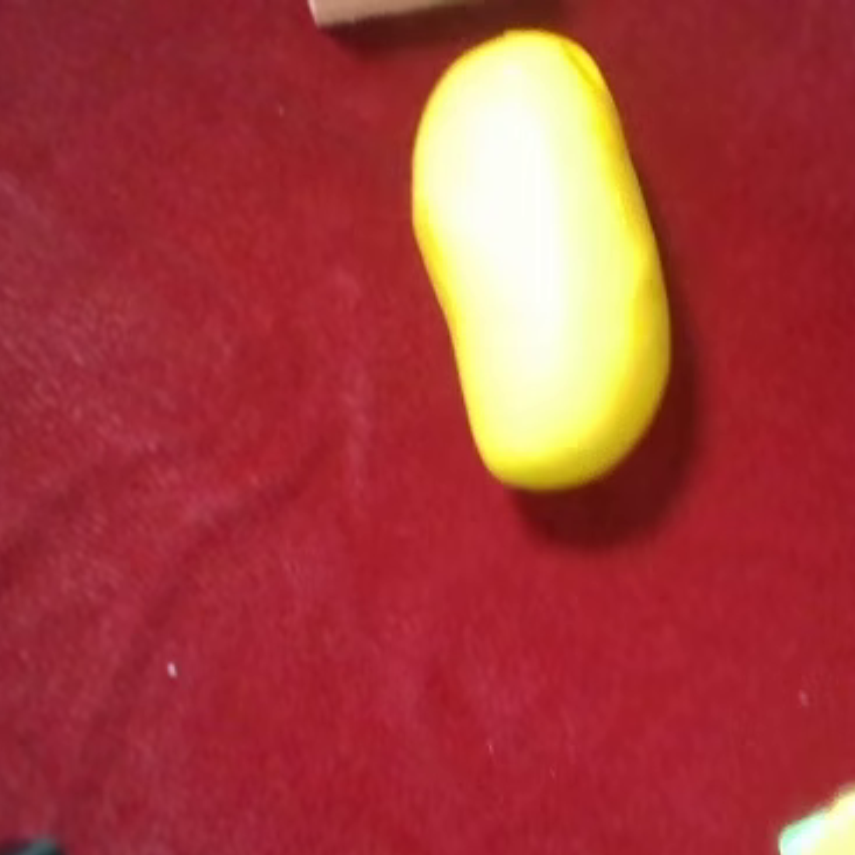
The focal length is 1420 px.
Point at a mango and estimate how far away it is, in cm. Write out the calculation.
Pixel: (534, 231)
Opposite edges: (435, 289), (650, 228)
Apparent span = √((650 − 435)² + (289 − 228)²) = 223 px
Actual span ≈ 5.7 cm
Depth = focal length × actual span / apparent span = 1420 × 5.7 / 223 = 36.3 cm
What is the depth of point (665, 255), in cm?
40.8
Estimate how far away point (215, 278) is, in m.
0.403
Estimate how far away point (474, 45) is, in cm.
41.9
